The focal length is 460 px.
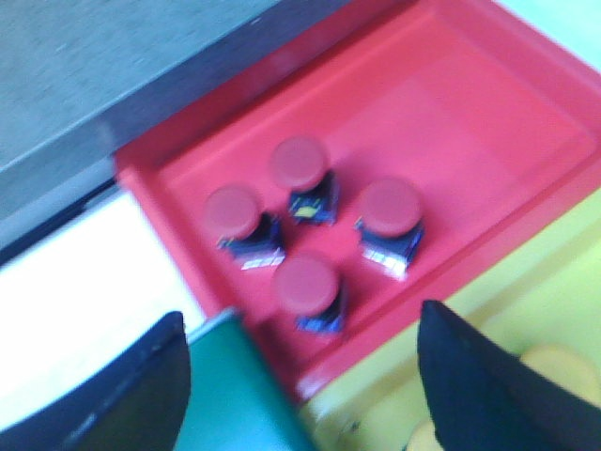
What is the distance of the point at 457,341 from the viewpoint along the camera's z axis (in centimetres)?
9.1

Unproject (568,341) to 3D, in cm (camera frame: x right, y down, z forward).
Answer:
(17.0, 7.9, 29.2)

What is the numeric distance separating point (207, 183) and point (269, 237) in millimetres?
101

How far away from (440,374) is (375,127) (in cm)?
30.2

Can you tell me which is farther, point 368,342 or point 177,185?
point 177,185

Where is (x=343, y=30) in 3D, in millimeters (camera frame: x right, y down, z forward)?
(39, -159, 401)

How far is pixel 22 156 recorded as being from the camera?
311mm

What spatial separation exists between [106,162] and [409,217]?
0.251 metres

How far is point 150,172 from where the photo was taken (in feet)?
1.278

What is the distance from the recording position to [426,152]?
36.2 centimetres

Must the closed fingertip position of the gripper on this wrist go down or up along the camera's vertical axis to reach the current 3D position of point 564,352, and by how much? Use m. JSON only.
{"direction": "down", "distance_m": 0.034}

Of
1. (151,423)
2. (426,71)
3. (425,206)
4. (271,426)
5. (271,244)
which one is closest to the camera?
(151,423)

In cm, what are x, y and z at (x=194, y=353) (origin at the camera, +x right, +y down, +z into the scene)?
(-5.8, 7.8, 26.1)

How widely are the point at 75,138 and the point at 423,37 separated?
0.295 meters

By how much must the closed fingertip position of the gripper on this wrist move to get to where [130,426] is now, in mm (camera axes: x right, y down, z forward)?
(-31, 4, -38)

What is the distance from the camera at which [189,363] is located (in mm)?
112

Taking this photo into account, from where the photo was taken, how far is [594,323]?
29.4 centimetres

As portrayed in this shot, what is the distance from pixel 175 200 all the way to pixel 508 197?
0.258 metres

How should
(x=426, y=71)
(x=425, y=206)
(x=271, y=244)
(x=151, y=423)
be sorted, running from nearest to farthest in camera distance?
(x=151, y=423)
(x=271, y=244)
(x=425, y=206)
(x=426, y=71)

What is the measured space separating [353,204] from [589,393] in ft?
0.626

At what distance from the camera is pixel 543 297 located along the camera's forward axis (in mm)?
305

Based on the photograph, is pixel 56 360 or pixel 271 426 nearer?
pixel 271 426

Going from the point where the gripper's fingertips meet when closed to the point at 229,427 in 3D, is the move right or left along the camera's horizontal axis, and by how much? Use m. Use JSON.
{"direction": "left", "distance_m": 0.038}

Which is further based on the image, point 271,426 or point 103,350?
point 103,350

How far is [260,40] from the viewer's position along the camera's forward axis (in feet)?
1.133

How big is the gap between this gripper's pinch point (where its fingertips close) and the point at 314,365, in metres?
0.185

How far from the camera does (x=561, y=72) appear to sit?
342mm
